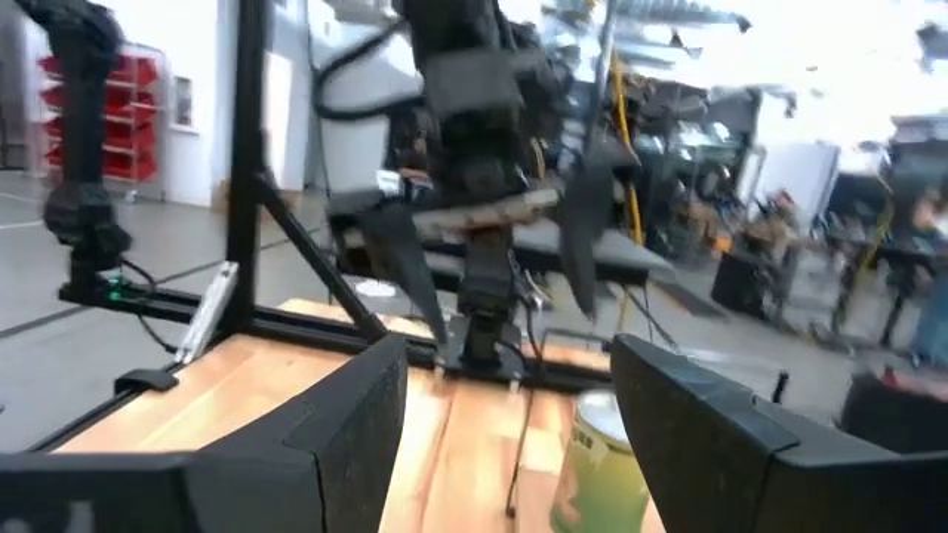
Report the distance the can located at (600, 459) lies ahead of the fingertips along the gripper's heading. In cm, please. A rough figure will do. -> Still 17 centimetres.
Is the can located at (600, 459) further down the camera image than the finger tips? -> Yes.
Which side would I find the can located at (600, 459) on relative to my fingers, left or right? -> I'd say right.
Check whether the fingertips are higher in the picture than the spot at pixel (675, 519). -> Yes.
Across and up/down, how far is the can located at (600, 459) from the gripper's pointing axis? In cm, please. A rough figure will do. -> Shift 8 centimetres right and 18 centimetres down.
